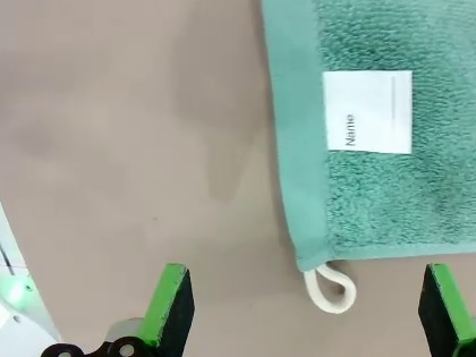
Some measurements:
Check whether the white label @ (366, 112) measures more than 5 cm from side to side. Format: JSON
Answer: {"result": false}
Please tell me the depth of the towel @ (472, 62) as seen from the camera. Use cm. Format: JSON
Answer: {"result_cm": 14.2}
